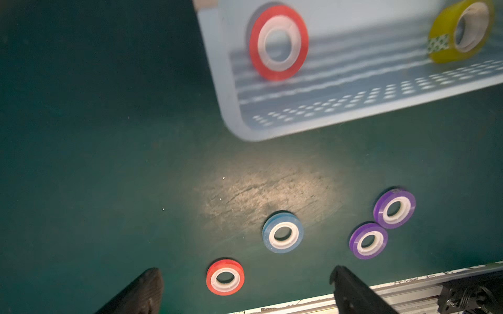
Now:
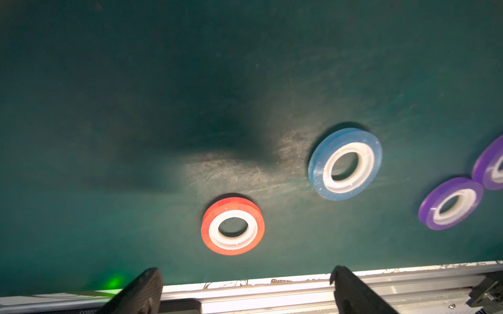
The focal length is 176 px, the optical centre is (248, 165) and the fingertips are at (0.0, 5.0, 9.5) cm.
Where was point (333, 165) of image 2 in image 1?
[274, 234]
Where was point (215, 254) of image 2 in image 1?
[217, 295]
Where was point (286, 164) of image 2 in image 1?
[248, 237]
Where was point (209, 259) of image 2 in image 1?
[214, 299]
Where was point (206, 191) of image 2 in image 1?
[206, 258]
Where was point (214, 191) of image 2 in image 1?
[210, 258]
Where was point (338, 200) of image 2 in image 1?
[285, 252]
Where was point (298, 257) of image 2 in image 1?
[274, 290]
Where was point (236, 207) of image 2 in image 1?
[225, 266]
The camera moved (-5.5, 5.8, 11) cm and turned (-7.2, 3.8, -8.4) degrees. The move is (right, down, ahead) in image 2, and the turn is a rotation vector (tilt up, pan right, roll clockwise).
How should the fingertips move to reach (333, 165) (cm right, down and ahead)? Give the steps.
Same point in image 1: (274, 234)
Lens distortion: small
With the camera's turn undone = (274, 234) rotated by (7.2, -3.8, 8.4) degrees = (253, 211)
Parallax in x = 253 - 333 = -80 px
Pixels from centre = 253 - 248 = 5 px
Depth = (focal length · move right - pixels from centre · move ahead) / parallax = (176 · (-5.5) - 5 · 11) / (-80) = (-968 - 55) / (-80) = -1023 / (-80) = 12.8 cm
Right of the camera = (x - centre x) · depth / focal length = (333 - 248) · 12.8 / 176 = 6.2 cm
Down from the camera = (y - centre y) · depth / focal length = (165 - 165) · 12.8 / 176 = 0.0 cm
Offset = (right, down, depth) - fingertips = (6.2, 0.0, 12.8) - (0.0, 5.0, 9.5) = (6.2, -5.0, 3.3) cm
Between the fingers? no
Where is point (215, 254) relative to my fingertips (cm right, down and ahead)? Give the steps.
Same point in image 1: (217, 295)
Lens distortion: small, but non-square pixels can throw off triangulation
Estimated depth ≈ 16.7 cm
Right of the camera ≈ -3.2 cm
Down from the camera ≈ 7.9 cm
Offset = (right, down, depth) - fingertips = (-3.2, 7.9, 16.7) - (0.0, 5.0, 9.5) = (-3.2, 2.9, 7.2) cm
Between the fingers? no
